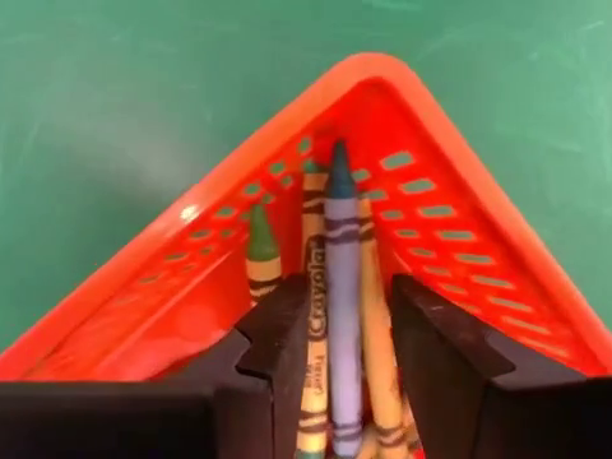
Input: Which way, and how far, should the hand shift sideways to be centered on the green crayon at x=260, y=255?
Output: Maybe 2.5 cm left.
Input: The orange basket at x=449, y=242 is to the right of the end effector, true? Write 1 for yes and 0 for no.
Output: 1
